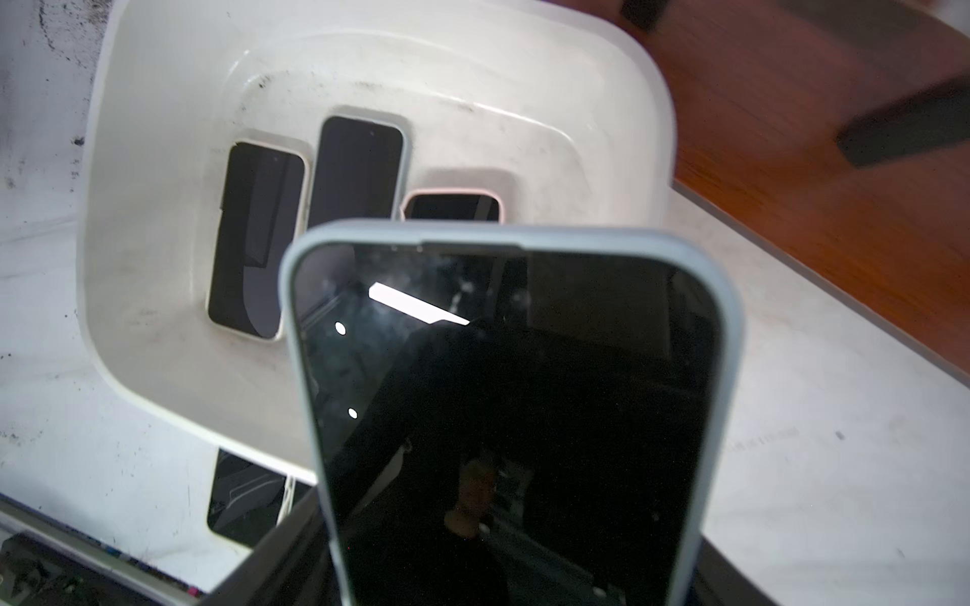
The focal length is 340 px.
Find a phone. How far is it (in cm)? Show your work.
Position in the image: (361, 146)
Edges: (315, 170), (399, 183)
Size in pixels = sqrt((399 - 315)^2 + (183 - 170)^2) = 85 px
Actual size ≈ 7.2 cm
Depth = focal length * actual size / size in pixels = 340 * 7.2 / 85 = 28.8 cm
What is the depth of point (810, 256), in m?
0.23
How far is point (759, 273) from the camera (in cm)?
24.3
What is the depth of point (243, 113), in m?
0.29
